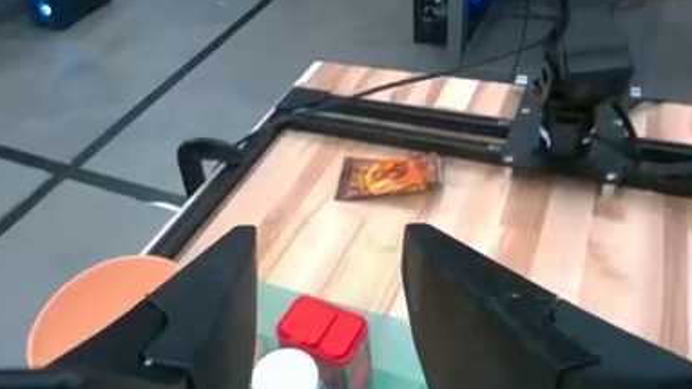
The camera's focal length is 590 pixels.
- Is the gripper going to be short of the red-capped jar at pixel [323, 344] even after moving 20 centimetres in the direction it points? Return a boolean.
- True
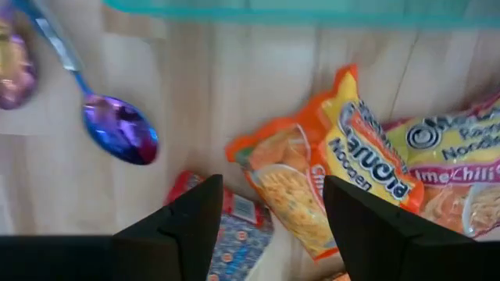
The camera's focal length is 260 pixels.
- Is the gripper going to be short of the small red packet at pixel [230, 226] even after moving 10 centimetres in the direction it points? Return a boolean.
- False
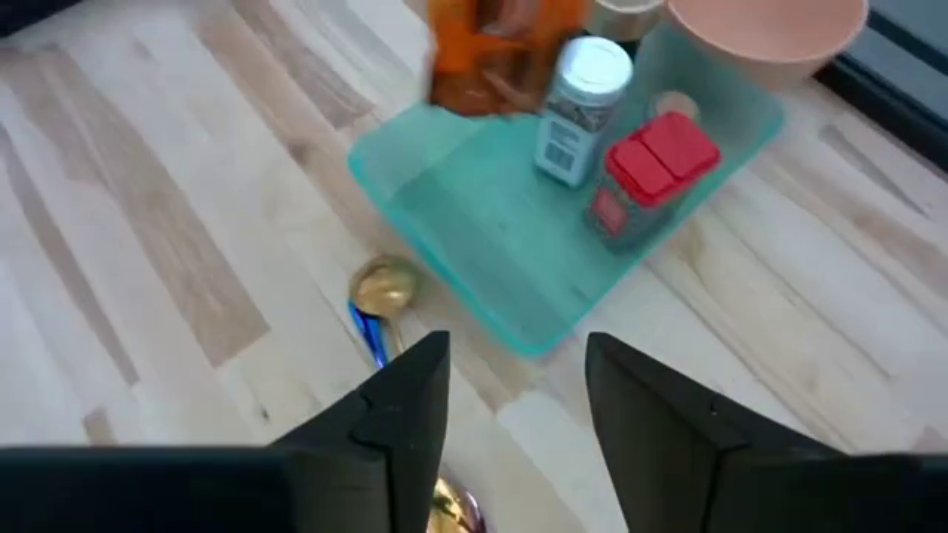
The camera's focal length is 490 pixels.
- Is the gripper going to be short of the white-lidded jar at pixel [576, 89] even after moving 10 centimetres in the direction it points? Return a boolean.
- True
